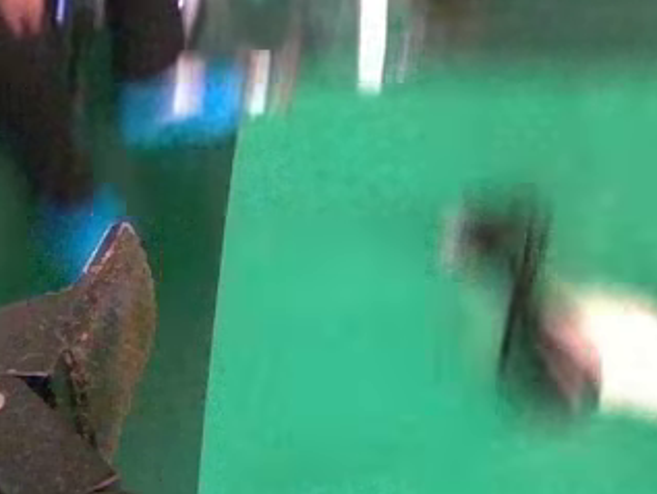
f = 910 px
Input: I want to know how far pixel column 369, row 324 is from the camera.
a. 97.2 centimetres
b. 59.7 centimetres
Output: b
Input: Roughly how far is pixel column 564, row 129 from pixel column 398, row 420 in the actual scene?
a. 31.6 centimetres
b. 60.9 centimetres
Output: a
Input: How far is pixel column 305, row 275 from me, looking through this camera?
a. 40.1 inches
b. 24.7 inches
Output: b
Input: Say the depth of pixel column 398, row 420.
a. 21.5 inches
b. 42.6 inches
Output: a
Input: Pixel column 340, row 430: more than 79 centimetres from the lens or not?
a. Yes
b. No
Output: b
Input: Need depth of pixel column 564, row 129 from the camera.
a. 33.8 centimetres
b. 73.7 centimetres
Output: b
